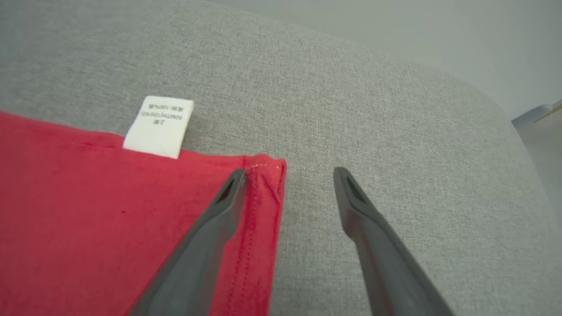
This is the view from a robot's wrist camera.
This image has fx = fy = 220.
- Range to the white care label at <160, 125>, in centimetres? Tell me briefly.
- In this image, the depth of the white care label at <160, 125> is roughly 10.7 centimetres.
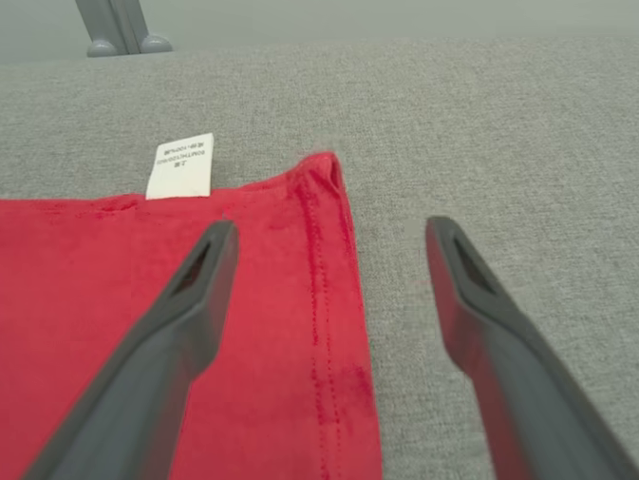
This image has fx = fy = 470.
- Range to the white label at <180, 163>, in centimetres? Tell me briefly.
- In this image, the depth of the white label at <180, 163> is roughly 20.1 centimetres.
